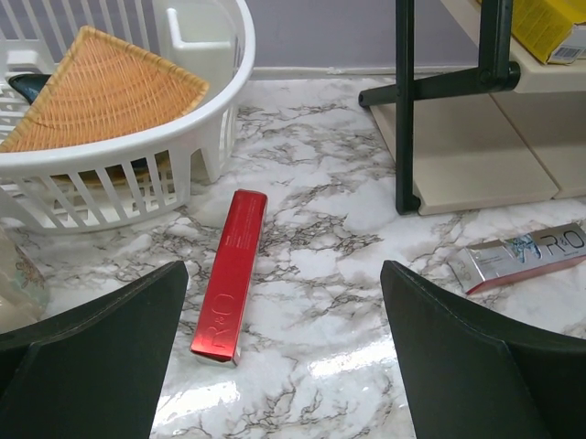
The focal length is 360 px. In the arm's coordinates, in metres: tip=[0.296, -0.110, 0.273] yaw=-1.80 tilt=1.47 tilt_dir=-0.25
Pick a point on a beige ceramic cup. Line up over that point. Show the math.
Beige ceramic cup: at (23, 288)
Spot straight below the gripper: (253, 382)
Error right in the picture ≈ -0.210 m
Error up in the picture ≈ 0.061 m
Picture right, in the arm's axes = (cos(yaw), sin(yaw)) = (cos(-1.80), sin(-1.80)) = (-0.227, -0.974)
Picture up, in the arm's axes = (-sin(yaw), cos(yaw)) = (0.974, -0.227)
Move = error right × picture right + error up × picture up = -0.210 × (-0.227, -0.974) + 0.061 × (0.974, -0.227) = (0.107, 0.191) m
Goal = tip + move = (0.296, -0.110) + (0.107, 0.191) = (0.403, 0.081) m
Distance to move = √(0.107² + 0.191²) = 0.219 m
Already lined up (within 0.02 m)? 0.219 ≥ 0.02, so no
